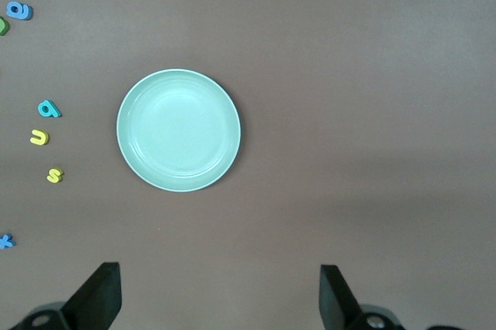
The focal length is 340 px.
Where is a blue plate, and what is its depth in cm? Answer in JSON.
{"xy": [178, 121], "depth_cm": 55.9}
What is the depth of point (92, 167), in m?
0.582
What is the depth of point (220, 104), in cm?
54.5
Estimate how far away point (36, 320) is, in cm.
10.4
